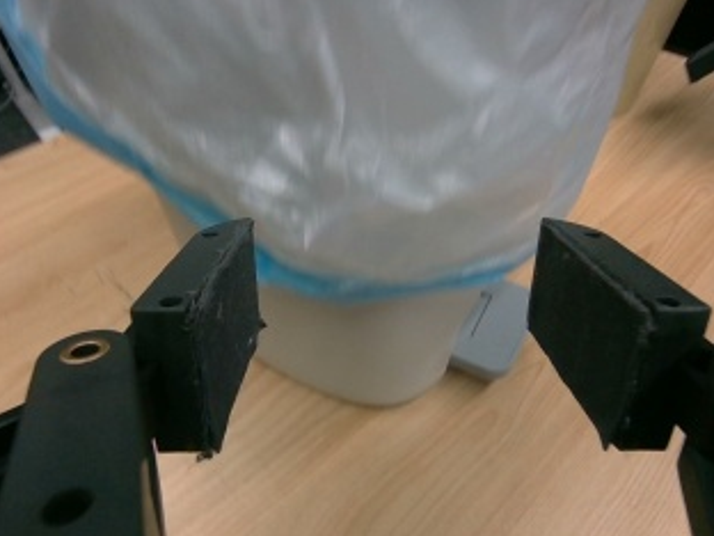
Q: Pixel (678, 367) and pixel (536, 392): which of them is farther from the lens? Reply in plain English.
A: That would be pixel (536, 392).
Q: What's the as-the-crow-flies distance from pixel (591, 317) to pixel (374, 285) (inches)? Reply in plain English.
A: 4 in or so.
Q: Is it pixel (591, 317) or pixel (399, 230) that's farther from the camera? Reply in plain English.
A: pixel (399, 230)
Q: How far is pixel (678, 367) to pixel (564, 175) (inches)? Reply in plain English.
A: Approximately 4 in.
Q: Tell me which of pixel (374, 285) and pixel (365, 211) is more distant from the lens. Reply in plain English.
A: The more distant is pixel (374, 285).
Q: how far pixel (399, 230) from pixel (536, 392)
(Unit: inches) Reply in plain English.
A: Best guess: 8 in.
Q: Depth to pixel (564, 175), please. (Unit: inches) Reply in plain English.
A: The depth is 7 in.
